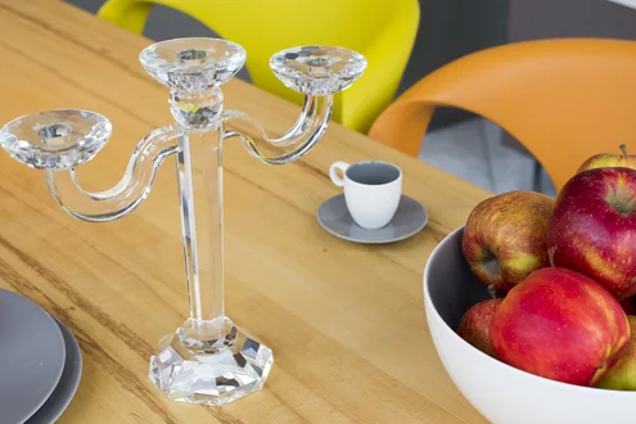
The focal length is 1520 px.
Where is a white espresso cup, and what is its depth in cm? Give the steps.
Location: (369, 190)
Edge pixels: (344, 162), (391, 219)
Size in pixels = √((391 - 344)² + (219 - 162)²) = 74 px
Physical size ≈ 6.9 cm
Distance from the camera = focal length · physical size / size in pixels = 1520 · 6.9 / 74 = 141.7 cm
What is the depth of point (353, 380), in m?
1.251
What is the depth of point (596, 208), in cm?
111.9
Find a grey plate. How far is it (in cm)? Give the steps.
Location: (386, 234)
Edge pixels: (319, 221), (425, 222)
Size in pixels = √((425 - 319)² + (222 - 221)²) = 106 px
Physical size ≈ 10.3 cm
Distance from the camera = focal length · physical size / size in pixels = 1520 · 10.3 / 106 = 147.7 cm
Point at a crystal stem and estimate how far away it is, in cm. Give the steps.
Location: (202, 237)
Edge pixels: (199, 131), (204, 344)
Size in pixels = √((204 - 199)² + (344 - 131)²) = 213 px
Physical size ≈ 17.1 cm
Distance from the camera = focal length · physical size / size in pixels = 1520 · 17.1 / 213 = 122.0 cm
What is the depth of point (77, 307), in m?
1.346
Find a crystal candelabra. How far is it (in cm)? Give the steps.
Location: (199, 183)
Edge pixels: (179, 398), (197, 39)
Size in pixels = √((197 - 179)² + (398 - 39)²) = 359 px
Physical size ≈ 28.2 cm
Distance from the camera = focal length · physical size / size in pixels = 1520 · 28.2 / 359 = 119.4 cm
